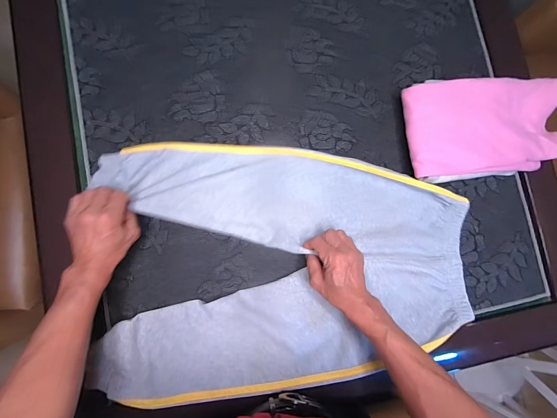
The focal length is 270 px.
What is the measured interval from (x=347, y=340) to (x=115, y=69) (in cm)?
57.5

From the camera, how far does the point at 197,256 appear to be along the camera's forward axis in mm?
438

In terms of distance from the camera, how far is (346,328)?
44.5 centimetres

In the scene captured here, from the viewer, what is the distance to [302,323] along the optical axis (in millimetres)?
440

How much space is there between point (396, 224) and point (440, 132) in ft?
0.52

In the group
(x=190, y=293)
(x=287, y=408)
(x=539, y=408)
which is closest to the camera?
(x=287, y=408)

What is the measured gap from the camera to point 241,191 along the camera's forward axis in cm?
44.4

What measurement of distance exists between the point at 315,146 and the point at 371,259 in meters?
0.21

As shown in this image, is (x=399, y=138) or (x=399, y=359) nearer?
(x=399, y=359)

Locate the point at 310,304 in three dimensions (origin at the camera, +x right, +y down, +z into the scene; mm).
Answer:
(52, 155, 447)

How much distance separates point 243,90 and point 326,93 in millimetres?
145

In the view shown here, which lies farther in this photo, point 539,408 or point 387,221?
point 539,408

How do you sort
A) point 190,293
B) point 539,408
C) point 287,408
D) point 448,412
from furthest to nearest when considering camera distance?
point 539,408 > point 190,293 > point 287,408 > point 448,412

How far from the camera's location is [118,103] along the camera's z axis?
440 millimetres

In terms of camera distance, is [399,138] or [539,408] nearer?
[399,138]

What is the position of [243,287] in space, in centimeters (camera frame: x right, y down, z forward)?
(-5.6, 12.6, 44.0)

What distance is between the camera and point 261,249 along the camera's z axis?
1.478 feet

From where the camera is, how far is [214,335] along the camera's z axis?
42.2cm

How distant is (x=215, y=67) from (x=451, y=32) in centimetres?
42.7

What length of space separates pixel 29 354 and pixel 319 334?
1.187 ft

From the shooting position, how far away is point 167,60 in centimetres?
45.1

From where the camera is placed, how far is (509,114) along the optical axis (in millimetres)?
450

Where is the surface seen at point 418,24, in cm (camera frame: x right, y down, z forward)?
(25.1, -33.1, 50.0)
